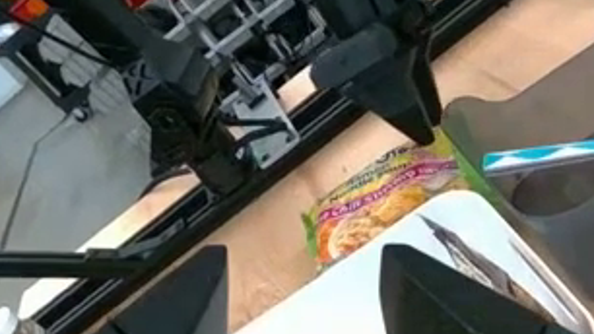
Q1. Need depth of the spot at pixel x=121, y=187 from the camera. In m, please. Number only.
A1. 3.09

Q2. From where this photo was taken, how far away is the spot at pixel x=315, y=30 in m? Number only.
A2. 2.23

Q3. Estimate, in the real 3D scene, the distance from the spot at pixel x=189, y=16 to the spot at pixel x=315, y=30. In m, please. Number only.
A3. 0.45

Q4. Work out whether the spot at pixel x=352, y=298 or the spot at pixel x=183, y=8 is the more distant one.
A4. spot at pixel x=183, y=8

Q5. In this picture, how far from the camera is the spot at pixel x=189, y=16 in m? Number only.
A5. 2.14

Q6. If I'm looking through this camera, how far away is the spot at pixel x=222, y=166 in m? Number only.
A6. 0.62

